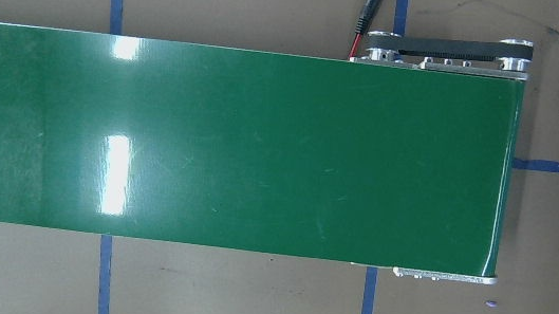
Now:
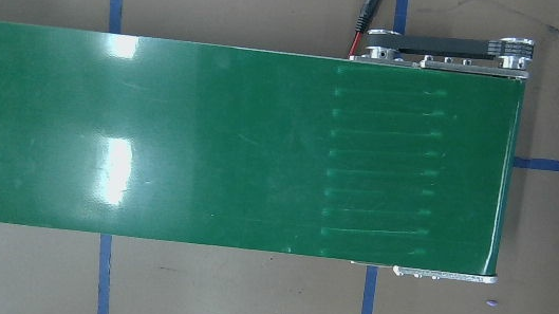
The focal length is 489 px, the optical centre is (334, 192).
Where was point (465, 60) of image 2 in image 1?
[465, 62]
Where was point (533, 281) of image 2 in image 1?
[532, 282]
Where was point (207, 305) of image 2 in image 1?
[207, 305]
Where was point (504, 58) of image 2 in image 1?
[504, 60]
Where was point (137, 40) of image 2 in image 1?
[139, 42]
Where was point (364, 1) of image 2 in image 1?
[364, 3]
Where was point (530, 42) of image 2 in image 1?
[530, 44]
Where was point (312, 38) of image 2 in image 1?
[312, 40]
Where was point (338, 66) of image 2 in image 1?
[339, 67]
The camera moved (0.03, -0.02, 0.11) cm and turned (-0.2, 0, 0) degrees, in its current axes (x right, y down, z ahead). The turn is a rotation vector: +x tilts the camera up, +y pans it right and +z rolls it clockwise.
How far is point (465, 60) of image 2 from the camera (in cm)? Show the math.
In image 1: (465, 62)
Lens distortion: small
Corrected for the turn = (465, 62) rotated by (0.2, 0, 0) degrees = (465, 60)
Parallax in x = 465 - 465 = 0 px, too small to triangulate
Depth by eye: about 35.9 cm
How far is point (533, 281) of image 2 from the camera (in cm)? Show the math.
In image 1: (532, 282)
Lens distortion: small
Corrected for the turn = (532, 282) rotated by (0.2, 0, 0) degrees = (532, 280)
Parallax in x = 532 - 533 = -1 px, too small to triangulate
Depth by eye: about 45.1 cm
